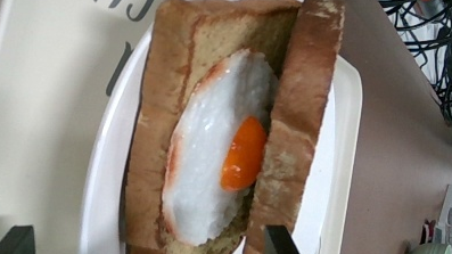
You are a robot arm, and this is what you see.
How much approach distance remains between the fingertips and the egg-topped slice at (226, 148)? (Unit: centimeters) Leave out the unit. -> 2.1
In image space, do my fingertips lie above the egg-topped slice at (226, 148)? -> no
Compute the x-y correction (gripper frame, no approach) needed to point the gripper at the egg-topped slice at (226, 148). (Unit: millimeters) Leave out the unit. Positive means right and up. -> 30, 29
